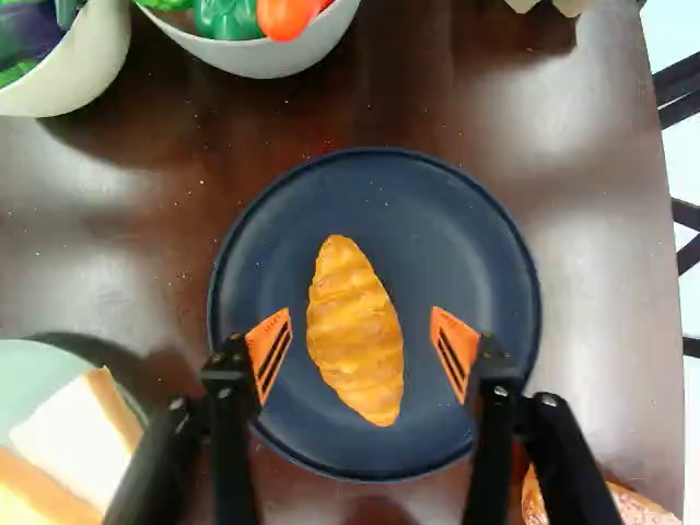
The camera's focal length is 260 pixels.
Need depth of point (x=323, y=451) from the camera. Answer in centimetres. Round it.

~21 cm

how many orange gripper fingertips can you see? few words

Two orange fingertips

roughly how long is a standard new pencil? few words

About 19 cm

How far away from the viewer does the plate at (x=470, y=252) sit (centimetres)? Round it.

~21 cm

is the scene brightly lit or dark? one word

Bright

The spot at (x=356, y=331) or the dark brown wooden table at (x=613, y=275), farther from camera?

the dark brown wooden table

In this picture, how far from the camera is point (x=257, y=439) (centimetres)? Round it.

~22 cm

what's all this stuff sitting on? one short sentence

It's sitting on a glossy, dark brown table.

